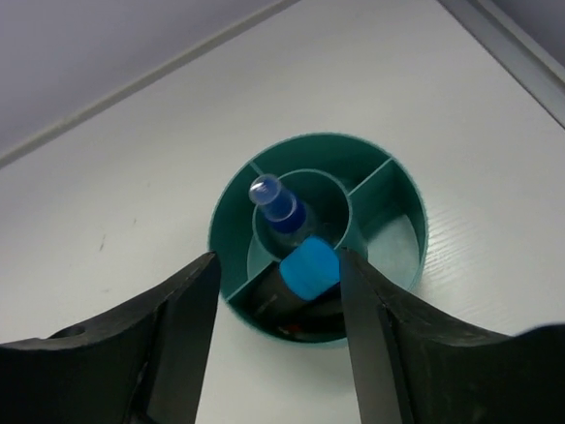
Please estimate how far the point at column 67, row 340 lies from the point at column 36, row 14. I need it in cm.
48.1cm
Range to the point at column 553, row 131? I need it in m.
Close to 0.323m.
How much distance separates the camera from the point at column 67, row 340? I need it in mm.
Approximately 67mm.
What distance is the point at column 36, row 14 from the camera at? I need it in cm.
Approximately 41.7cm.
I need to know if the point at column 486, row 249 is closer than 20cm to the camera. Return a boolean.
false
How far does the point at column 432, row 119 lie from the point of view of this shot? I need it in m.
Roughly 0.362m from the viewpoint.
